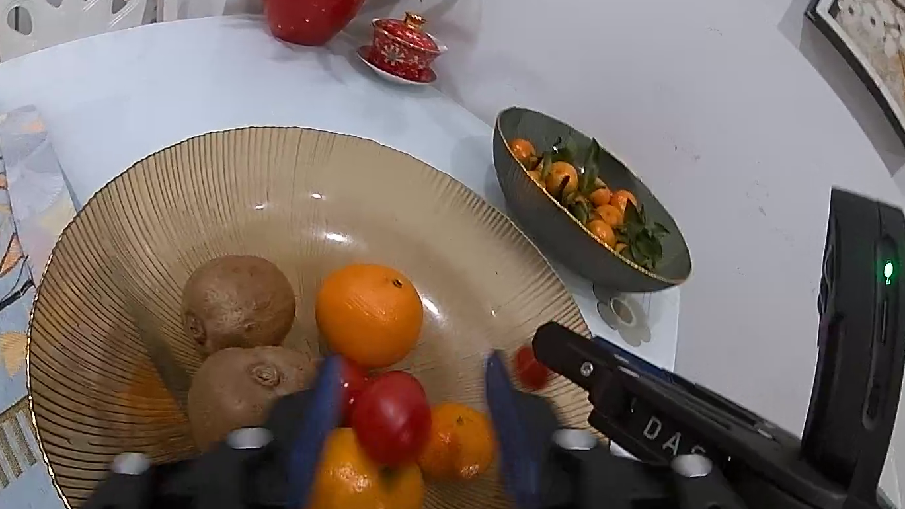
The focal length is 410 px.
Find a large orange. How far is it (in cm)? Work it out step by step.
Position in the image: (367, 311)
Endpoints: (320, 289), (418, 336)
Size in pixels = √((418 - 320)² + (336 - 289)²) = 109 px
Physical size ≈ 5.5 cm
Depth = focal length · physical size / size in pixels = 410 · 5.5 / 109 = 20.7 cm
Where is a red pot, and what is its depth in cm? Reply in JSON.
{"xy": [305, 6], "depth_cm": 45.9}
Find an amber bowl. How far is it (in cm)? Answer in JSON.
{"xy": [309, 200], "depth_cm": 25.0}
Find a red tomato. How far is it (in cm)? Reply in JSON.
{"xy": [525, 370], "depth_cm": 20.5}
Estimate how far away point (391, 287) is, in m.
0.203
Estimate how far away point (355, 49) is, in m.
0.581
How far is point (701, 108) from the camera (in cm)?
39.1
